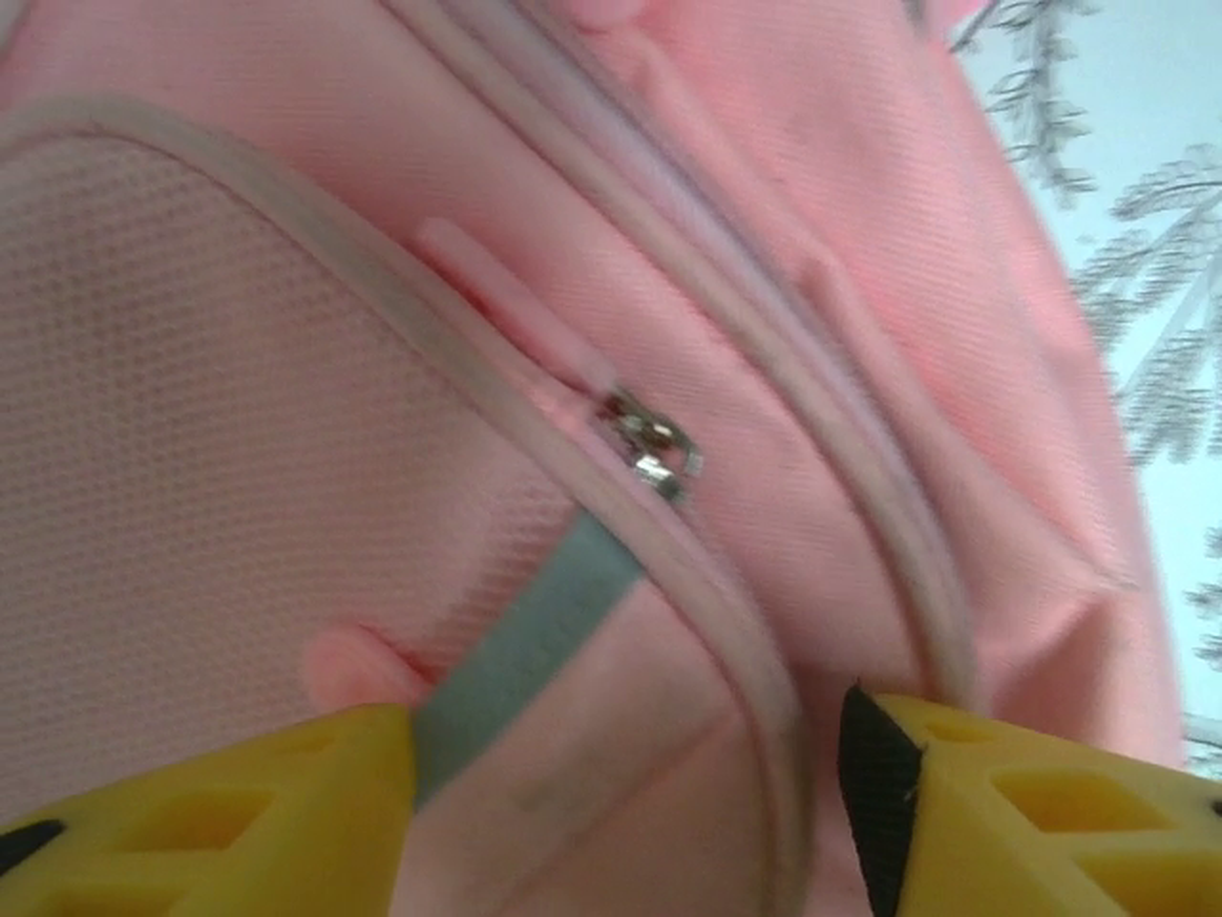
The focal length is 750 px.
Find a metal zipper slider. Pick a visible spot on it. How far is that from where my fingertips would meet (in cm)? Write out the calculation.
Where the fingertips would meet: at (631, 732), depth ≈ 9.4 cm
Metal zipper slider: at (650, 449), depth ≈ 8.6 cm
Ahead = object depth - fingertip depth = 8.6 - 9.4 = -0.8 cm
Right of the fingertips ≈ 0.2 cm
Down from the fingertips ≈ -3.5 cm
Total distance = √(ahead² + right² + down²) = √((-0.8)² + 0.2² + (-3.5)²) = 3.6 cm
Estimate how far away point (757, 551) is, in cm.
8.9
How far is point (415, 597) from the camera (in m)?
0.088
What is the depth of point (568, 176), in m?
0.086
